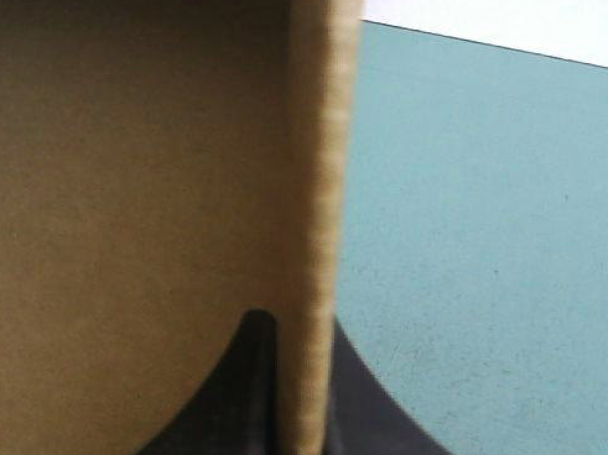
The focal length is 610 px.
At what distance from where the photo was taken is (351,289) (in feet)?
1.426

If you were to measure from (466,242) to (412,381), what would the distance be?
0.111 metres

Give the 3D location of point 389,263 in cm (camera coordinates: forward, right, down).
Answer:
(44.5, 6.1, 2.6)

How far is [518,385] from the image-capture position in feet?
1.357

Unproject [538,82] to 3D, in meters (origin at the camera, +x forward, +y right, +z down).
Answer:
(0.528, 0.199, -0.125)

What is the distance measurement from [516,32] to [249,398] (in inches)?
21.68

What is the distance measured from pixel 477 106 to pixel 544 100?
5.8cm

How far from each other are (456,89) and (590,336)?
21.9 centimetres

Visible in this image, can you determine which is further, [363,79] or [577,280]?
[363,79]

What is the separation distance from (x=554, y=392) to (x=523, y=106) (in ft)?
0.762

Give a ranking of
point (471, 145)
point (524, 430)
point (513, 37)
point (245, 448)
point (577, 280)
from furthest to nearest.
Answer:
point (513, 37)
point (471, 145)
point (577, 280)
point (524, 430)
point (245, 448)

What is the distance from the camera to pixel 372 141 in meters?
0.490

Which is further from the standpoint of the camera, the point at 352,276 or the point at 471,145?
the point at 471,145

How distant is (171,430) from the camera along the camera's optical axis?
0.079m

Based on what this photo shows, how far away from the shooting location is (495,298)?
17.29 inches

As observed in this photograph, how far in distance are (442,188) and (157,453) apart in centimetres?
42.5

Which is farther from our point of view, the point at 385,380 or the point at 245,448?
the point at 385,380

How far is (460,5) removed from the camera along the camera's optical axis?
0.554 m

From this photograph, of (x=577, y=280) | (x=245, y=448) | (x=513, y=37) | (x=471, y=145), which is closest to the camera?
(x=245, y=448)

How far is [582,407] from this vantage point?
0.410 meters

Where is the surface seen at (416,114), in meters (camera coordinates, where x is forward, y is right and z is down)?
(0.505, 0.093, -0.094)

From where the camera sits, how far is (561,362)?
0.422 m

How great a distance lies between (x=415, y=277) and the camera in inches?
17.41
